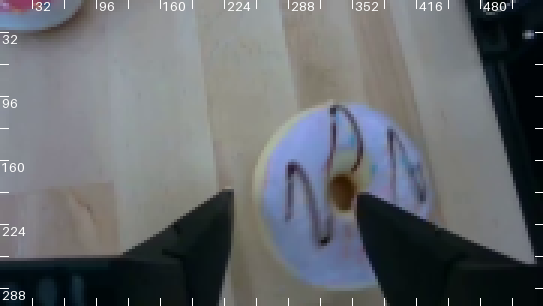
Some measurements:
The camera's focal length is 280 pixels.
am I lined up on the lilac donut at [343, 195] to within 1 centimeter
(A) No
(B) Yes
A

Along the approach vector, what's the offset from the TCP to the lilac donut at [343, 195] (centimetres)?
0.9 centimeters

